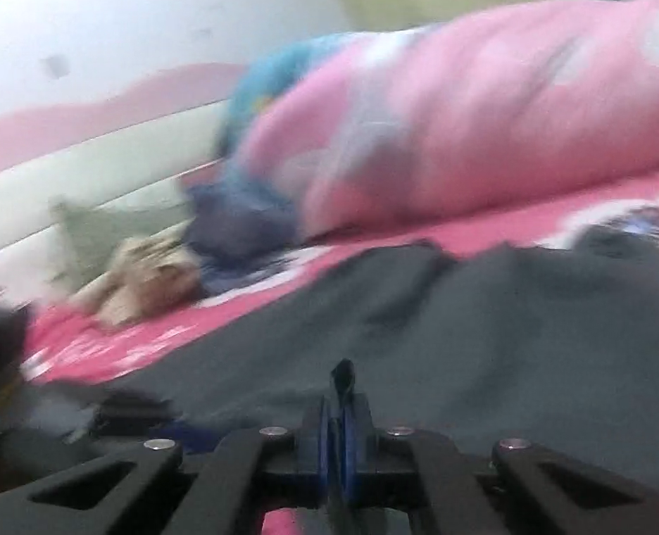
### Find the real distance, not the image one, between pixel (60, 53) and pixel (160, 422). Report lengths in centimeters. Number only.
157.7

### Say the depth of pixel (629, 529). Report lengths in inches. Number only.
2.3

